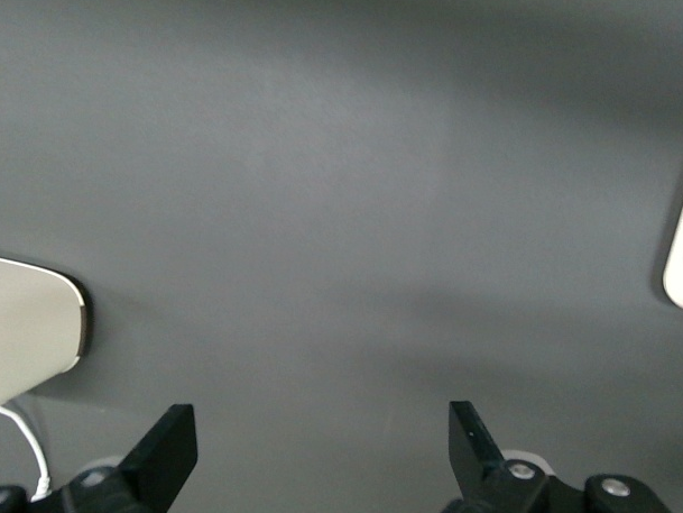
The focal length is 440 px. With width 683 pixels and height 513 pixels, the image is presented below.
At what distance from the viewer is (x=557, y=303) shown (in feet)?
1.64

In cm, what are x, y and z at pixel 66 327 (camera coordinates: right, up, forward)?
(-32.8, -8.4, 52.0)

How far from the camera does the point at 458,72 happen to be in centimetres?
47.3

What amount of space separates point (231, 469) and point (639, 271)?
0.57 m

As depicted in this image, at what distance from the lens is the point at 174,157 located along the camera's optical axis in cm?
52.1

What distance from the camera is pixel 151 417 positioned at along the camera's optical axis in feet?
1.90

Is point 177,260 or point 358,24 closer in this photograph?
point 358,24

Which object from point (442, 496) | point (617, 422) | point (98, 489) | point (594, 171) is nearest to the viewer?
point (98, 489)

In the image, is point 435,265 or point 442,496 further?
point 442,496

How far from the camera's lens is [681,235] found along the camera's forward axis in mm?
468

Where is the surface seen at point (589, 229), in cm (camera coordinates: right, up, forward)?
(28.0, 3.0, 48.3)

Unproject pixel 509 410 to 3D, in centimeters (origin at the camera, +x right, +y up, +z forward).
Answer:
(20.7, -19.0, 52.5)

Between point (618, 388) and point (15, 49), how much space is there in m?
0.82

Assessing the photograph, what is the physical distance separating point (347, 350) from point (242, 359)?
13.4cm

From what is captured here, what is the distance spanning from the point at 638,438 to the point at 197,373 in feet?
1.82

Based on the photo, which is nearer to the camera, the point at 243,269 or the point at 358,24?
the point at 358,24

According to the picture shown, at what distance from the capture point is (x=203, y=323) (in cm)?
55.0

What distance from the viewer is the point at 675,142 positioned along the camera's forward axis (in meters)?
0.46

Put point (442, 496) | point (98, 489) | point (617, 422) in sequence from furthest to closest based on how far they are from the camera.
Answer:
point (442, 496)
point (617, 422)
point (98, 489)

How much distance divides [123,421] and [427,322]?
0.43 meters

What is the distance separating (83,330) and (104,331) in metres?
0.02

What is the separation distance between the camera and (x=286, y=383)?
55.1 cm

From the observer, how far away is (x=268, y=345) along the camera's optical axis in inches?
21.46
